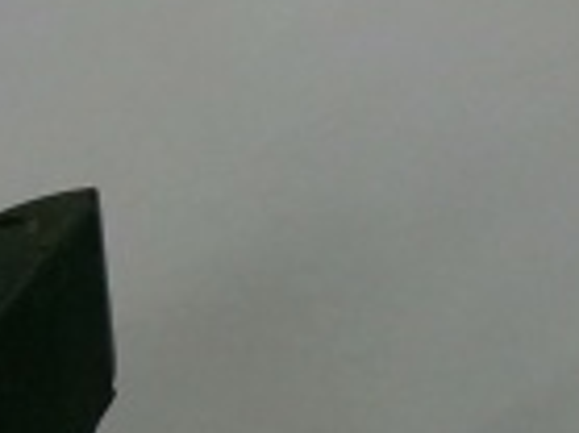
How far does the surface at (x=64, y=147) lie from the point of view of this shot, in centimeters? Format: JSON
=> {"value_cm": 25.6}
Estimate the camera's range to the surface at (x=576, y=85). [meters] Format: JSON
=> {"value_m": 0.235}
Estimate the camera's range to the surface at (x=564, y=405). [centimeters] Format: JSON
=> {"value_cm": 18.5}
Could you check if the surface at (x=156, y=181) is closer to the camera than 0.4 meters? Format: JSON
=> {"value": true}
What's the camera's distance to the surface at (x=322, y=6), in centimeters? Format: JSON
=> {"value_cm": 27.3}
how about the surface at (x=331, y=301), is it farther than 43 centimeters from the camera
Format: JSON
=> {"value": false}
